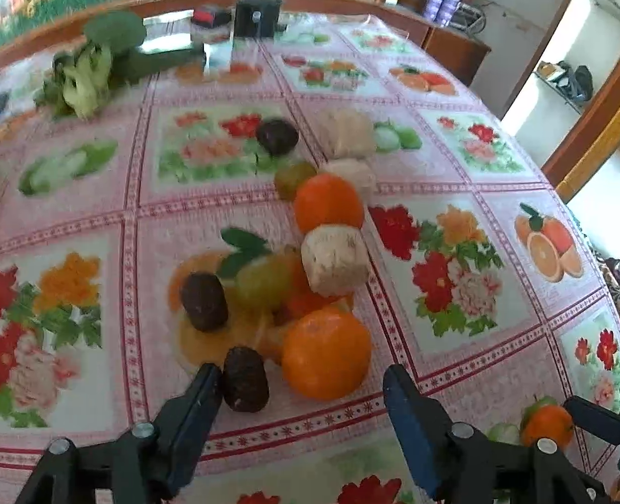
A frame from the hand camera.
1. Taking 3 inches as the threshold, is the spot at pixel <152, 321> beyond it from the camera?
Yep
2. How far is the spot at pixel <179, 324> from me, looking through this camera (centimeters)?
12.6
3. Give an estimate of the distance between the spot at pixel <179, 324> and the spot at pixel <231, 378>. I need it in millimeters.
39
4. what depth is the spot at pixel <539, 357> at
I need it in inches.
6.0
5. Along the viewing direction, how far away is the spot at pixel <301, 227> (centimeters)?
15.7
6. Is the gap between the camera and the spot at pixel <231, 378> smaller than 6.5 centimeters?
Nope
